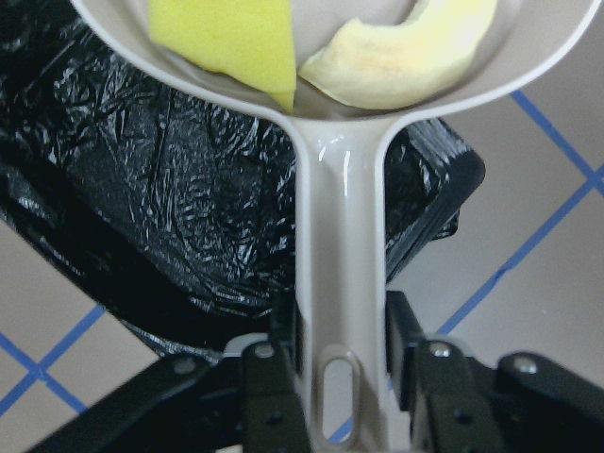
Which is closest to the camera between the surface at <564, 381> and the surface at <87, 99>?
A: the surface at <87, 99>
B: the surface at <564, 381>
B
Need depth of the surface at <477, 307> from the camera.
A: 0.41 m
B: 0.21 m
A
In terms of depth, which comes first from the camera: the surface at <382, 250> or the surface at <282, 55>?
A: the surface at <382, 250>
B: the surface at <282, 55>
A
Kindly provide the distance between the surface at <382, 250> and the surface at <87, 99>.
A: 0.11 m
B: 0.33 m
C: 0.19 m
B
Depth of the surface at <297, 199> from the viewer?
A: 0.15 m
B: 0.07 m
A
